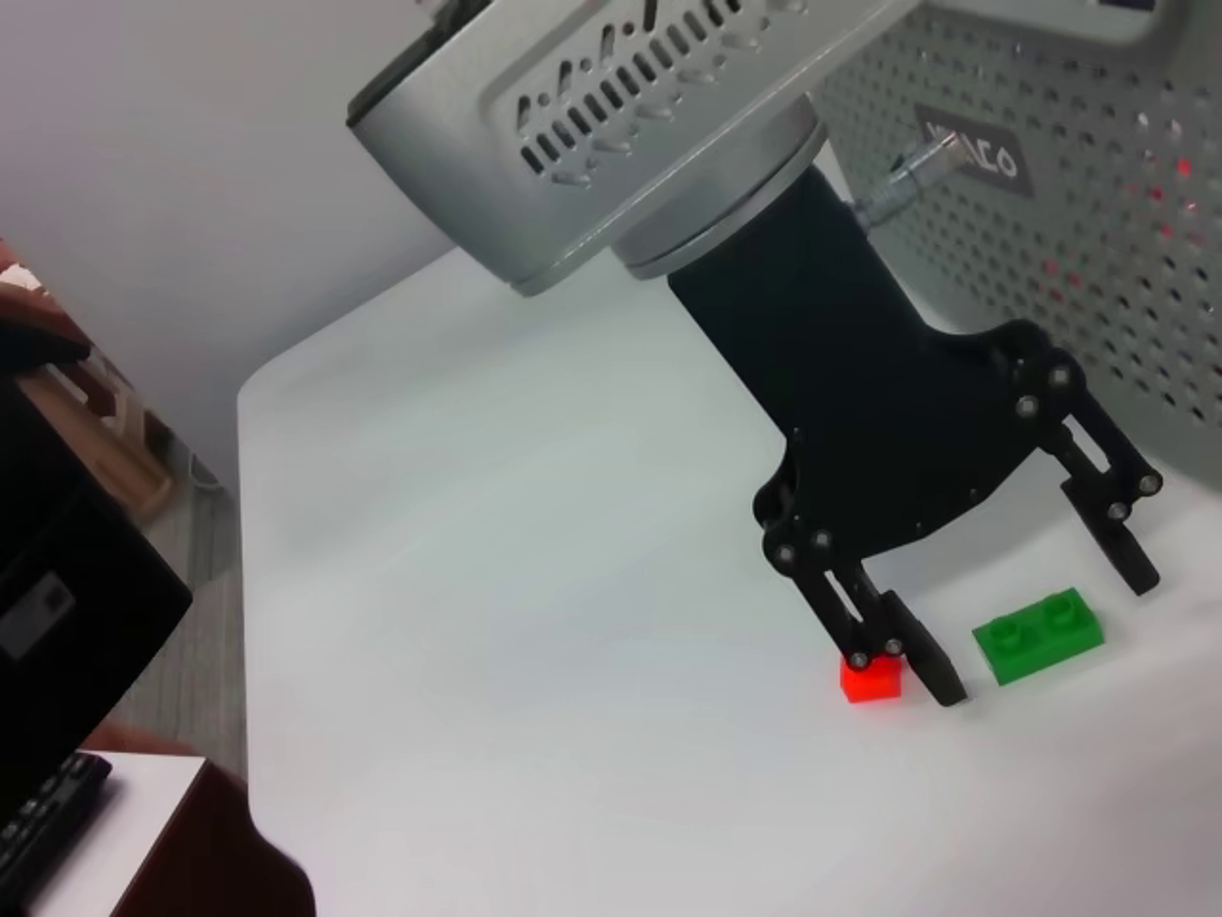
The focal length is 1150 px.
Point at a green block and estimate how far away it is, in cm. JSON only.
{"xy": [1039, 637], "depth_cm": 32.5}
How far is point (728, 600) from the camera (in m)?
0.402
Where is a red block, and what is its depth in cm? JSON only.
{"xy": [873, 679], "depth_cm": 34.0}
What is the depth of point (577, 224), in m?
0.215
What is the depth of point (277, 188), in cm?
72.7
